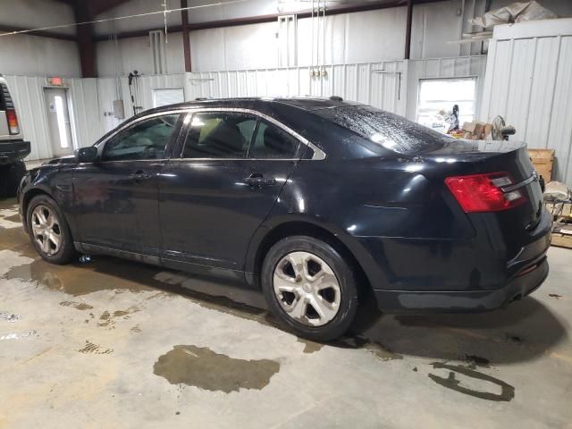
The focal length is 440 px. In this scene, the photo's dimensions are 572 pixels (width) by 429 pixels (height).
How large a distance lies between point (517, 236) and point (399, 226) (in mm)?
610

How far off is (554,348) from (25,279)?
4.16 metres

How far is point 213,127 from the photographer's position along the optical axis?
314 cm

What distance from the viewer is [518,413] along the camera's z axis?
6.84ft

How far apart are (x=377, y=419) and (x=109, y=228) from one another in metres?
2.62

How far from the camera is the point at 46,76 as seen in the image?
43.2 feet

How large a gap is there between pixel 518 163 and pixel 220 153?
1855 millimetres

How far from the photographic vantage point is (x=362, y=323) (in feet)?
9.84

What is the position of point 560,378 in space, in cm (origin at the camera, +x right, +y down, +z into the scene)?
(147, 88, 235)

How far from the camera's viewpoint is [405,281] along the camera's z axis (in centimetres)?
240

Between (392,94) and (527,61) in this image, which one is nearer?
(527,61)

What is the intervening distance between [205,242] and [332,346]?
1.13m

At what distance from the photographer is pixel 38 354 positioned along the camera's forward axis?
271 centimetres

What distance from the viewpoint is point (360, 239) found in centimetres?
243

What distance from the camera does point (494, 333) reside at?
2.84m

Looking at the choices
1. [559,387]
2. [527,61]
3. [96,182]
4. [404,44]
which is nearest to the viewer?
[559,387]

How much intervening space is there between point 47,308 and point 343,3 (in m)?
9.73

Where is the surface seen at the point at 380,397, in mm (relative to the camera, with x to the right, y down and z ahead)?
(479, 928, 2236)

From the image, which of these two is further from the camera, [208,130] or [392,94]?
[392,94]

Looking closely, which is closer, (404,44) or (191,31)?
(404,44)

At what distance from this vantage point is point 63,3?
44.9 feet

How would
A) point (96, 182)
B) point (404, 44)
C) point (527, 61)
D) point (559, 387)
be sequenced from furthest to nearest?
point (404, 44) > point (527, 61) > point (96, 182) > point (559, 387)

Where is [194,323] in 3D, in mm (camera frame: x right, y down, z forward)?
(-637, 755, 3062)
